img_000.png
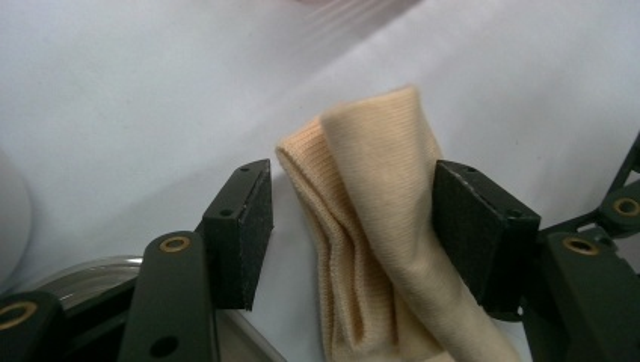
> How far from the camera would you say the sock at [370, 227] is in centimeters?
8.6 centimetres
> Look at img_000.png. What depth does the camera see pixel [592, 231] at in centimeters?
9.2 centimetres
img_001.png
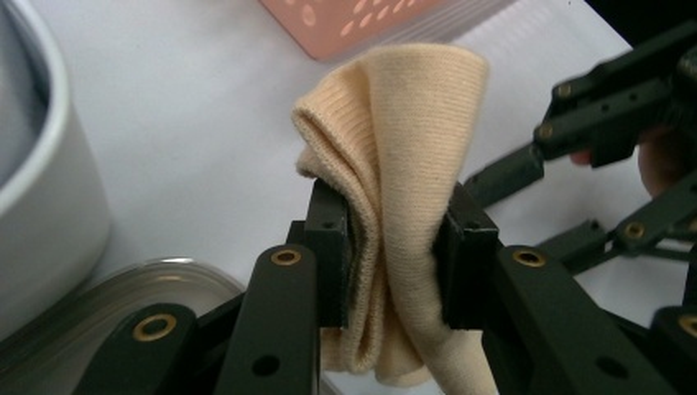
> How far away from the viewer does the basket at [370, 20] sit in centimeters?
19.5 centimetres
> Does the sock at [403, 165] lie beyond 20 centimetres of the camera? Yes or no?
No
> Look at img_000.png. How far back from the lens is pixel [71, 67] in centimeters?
10.9 centimetres
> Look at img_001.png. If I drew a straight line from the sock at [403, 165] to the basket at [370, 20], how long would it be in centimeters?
14.6 centimetres
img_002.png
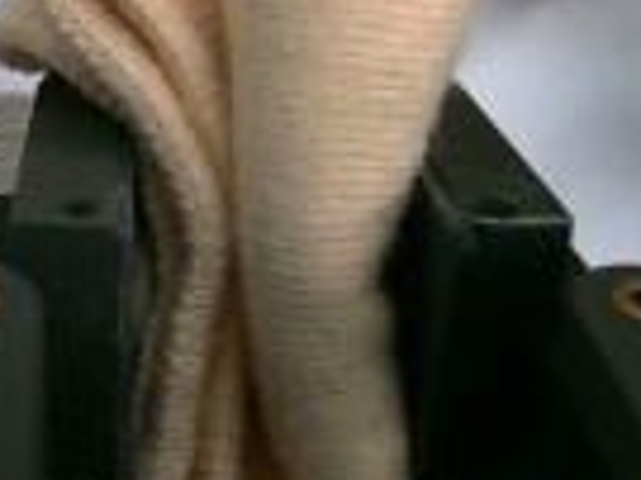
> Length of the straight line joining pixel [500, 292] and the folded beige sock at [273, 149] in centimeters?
2.0 centimetres
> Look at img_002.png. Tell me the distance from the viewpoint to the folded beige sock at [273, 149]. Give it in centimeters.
8.3 centimetres
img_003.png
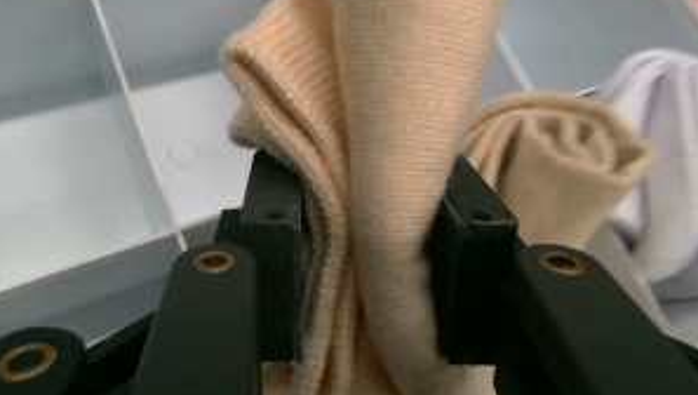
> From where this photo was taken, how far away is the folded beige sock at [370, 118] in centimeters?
8.0 centimetres
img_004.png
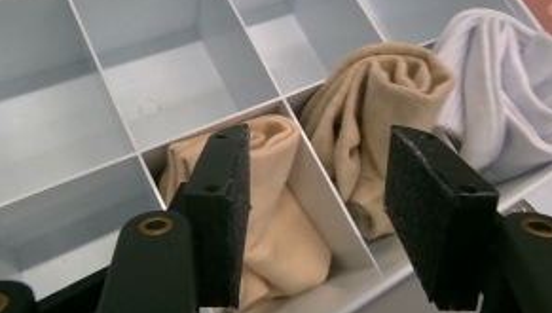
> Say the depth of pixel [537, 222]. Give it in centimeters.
7.1 centimetres
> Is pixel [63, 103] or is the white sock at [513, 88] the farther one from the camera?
Pixel [63, 103]
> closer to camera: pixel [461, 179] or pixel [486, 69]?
Pixel [461, 179]
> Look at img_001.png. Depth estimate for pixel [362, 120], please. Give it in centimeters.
8.7 centimetres
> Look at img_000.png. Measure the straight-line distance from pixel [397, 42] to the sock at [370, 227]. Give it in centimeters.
10.9 centimetres
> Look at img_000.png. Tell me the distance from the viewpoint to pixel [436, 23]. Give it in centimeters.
17.1 centimetres
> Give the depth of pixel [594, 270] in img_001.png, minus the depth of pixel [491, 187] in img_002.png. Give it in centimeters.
13.4 centimetres
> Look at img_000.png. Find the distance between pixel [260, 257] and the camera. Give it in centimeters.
8.2 centimetres
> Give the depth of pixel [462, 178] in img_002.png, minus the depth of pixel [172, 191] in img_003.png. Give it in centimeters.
-9.2 centimetres
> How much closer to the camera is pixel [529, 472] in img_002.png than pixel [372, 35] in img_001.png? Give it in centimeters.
13.3 centimetres
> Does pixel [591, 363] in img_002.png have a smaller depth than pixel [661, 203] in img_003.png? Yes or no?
Yes
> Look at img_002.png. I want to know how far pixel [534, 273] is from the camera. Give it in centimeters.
8.1 centimetres
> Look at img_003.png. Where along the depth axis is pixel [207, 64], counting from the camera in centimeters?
19.7 centimetres
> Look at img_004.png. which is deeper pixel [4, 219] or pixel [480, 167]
Pixel [480, 167]
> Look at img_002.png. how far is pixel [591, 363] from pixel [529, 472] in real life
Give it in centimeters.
1.6 centimetres
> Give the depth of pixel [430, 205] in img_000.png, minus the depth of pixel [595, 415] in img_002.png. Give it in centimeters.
2.2 centimetres
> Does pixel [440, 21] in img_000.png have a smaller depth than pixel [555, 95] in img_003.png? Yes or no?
No
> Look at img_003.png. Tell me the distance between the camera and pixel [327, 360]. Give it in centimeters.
9.5 centimetres
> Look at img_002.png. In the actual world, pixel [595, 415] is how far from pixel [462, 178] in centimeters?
2.2 centimetres
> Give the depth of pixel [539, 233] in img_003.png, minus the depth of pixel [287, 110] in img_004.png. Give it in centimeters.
-2.8 centimetres
